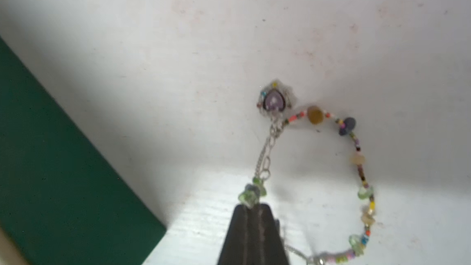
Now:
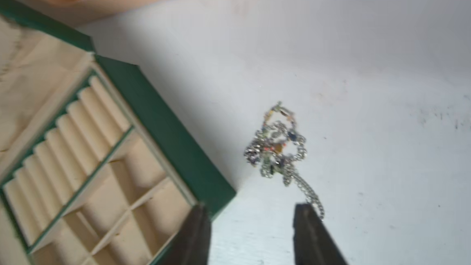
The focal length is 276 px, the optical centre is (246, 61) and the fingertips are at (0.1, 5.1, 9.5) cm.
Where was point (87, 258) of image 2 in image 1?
out of view
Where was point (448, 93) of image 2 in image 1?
out of view
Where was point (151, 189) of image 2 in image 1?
out of view
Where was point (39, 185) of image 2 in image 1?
out of view
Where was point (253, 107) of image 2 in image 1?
[192, 80]
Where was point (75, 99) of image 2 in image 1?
out of view
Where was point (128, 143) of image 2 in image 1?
out of view
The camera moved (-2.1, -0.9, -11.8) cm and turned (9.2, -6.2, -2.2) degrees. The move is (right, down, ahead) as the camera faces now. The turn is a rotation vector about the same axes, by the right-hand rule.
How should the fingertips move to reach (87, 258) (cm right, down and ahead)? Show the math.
Same point in image 1: out of view, so can't triangulate
Estimated depth ≈ 22.7 cm
Right of the camera ≈ -13.2 cm
Down from the camera ≈ 15.1 cm
From the fingertips = (right, down, depth) - fingertips = (-13.2, 15.1, 22.7) - (0.1, 5.1, 9.5) = (-13.3, 10.0, 13.2) cm
Between the fingers? no
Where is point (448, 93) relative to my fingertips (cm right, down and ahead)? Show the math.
Same point in image 1: out of view, so can't triangulate
Estimated depth ≈ 22.3 cm
Right of the camera ≈ 16.3 cm
Down from the camera ≈ 2.4 cm
From the fingertips = (right, down, depth) - fingertips = (16.3, 2.4, 22.3) - (0.1, 5.1, 9.5) = (16.2, -2.7, 12.8) cm
Between the fingers? no
